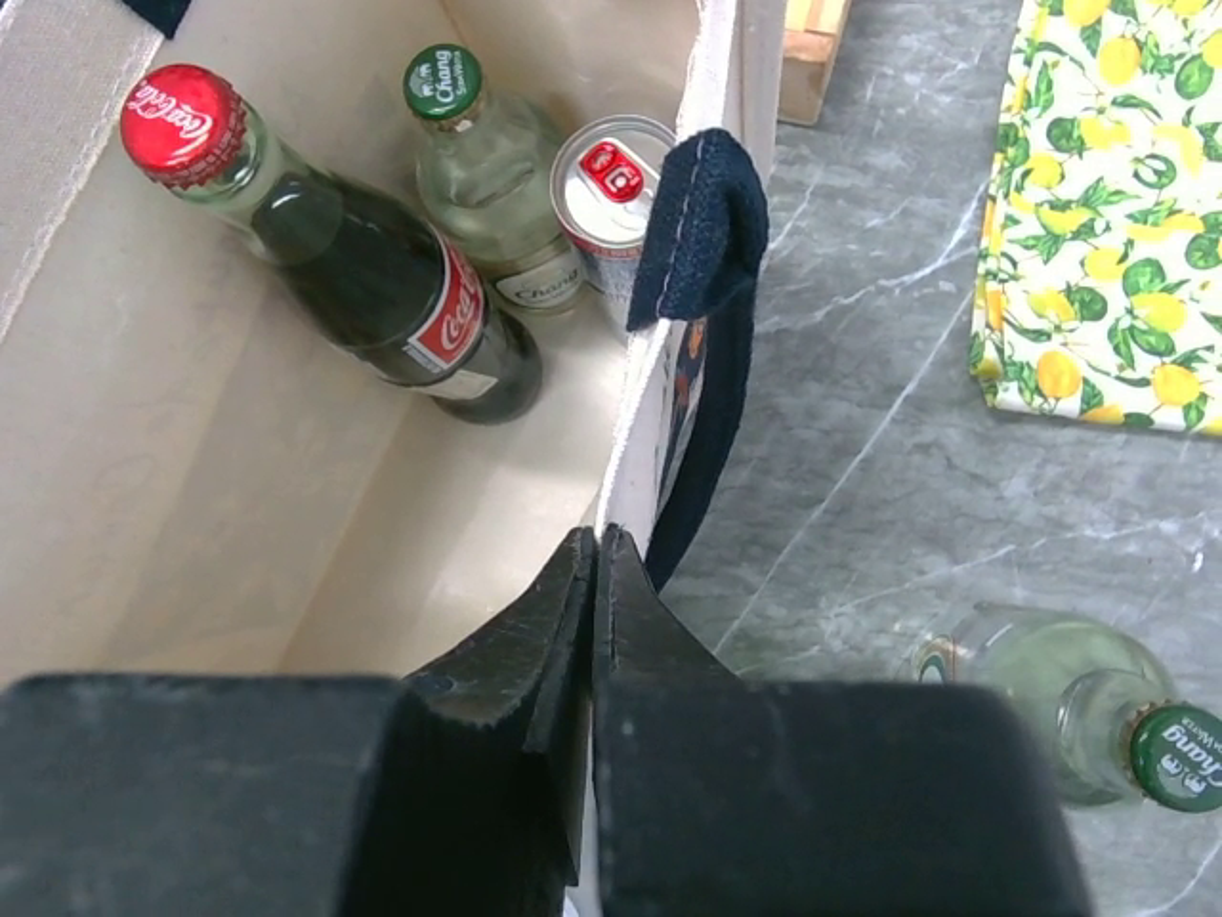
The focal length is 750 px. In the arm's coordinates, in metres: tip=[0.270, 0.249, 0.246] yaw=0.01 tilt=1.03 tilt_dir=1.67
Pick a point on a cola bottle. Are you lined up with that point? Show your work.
Cola bottle: at (392, 295)
Spot straight below the gripper: (686, 562)
Error right in the image ≈ -0.082 m
Error up in the image ≈ 0.083 m
Image right, in the arm's axes = (cos(yaw), sin(yaw)) = (cos(0.01), sin(0.01)) = (1.000, 0.010)
Image up, in the arm's axes = (-sin(yaw), cos(yaw)) = (-0.010, 1.000)
Move = error right · image right + error up · image up = -0.082 · (1.000, 0.010) + 0.083 · (-0.010, 1.000) = (-0.083, 0.082) m
New position = tip + move = (0.270, 0.249) + (-0.083, 0.082) = (0.187, 0.331) m
Distance to move = √((-0.083)² + 0.082²) = 0.117 m
Lined up (within 0.02 m)? 0.117 ≥ 0.02, so no
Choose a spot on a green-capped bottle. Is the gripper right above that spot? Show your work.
Green-capped bottle: at (489, 148)
Spot straight below the gripper: (686, 562)
Error right in the image ≈ -0.058 m
Error up in the image ≈ 0.144 m
Image right, in the arm's axes = (cos(yaw), sin(yaw)) = (cos(0.01), sin(0.01)) = (1.000, 0.010)
Image up, in the arm's axes = (-sin(yaw), cos(yaw)) = (-0.010, 1.000)
Move = error right · image right + error up · image up = -0.058 · (1.000, 0.010) + 0.144 · (-0.010, 1.000) = (-0.059, 0.143) m
New position = tip + move = (0.270, 0.249) + (-0.059, 0.143) = (0.211, 0.392) m
Distance to move = √((-0.059)² + 0.143²) = 0.155 m
Lined up (within 0.02 m)? 0.155 ≥ 0.02, so no
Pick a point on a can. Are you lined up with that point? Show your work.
Can: at (608, 167)
Spot straight below the gripper: (686, 562)
Error right in the image ≈ -0.018 m
Error up in the image ≈ 0.139 m
Image right, in the arm's axes = (cos(yaw), sin(yaw)) = (cos(0.01), sin(0.01)) = (1.000, 0.010)
Image up, in the arm's axes = (-sin(yaw), cos(yaw)) = (-0.010, 1.000)
Move = error right · image right + error up · image up = -0.018 · (1.000, 0.010) + 0.139 · (-0.010, 1.000) = (-0.019, 0.139) m
New position = tip + move = (0.270, 0.249) + (-0.019, 0.139) = (0.251, 0.388) m
Distance to move = √((-0.019)² + 0.139²) = 0.140 m
Lined up (within 0.02 m)? 0.140 ≥ 0.02, so no
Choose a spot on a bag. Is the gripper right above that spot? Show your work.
Bag: at (226, 501)
Spot straight below the gripper: (686, 562)
Error right in the image ≈ -0.170 m
Error up in the image ≈ 0.022 m
Image right, in the arm's axes = (cos(yaw), sin(yaw)) = (cos(0.01), sin(0.01)) = (1.000, 0.010)
Image up, in the arm's axes = (-sin(yaw), cos(yaw)) = (-0.010, 1.000)
Move = error right · image right + error up · image up = -0.170 · (1.000, 0.010) + 0.022 · (-0.010, 1.000) = (-0.170, 0.020) m
New position = tip + move = (0.270, 0.249) + (-0.170, 0.020) = (0.100, 0.269) m
Distance to move = √((-0.170)² + 0.020²) = 0.171 m
Lined up (within 0.02 m)? 0.171 ≥ 0.02, so no
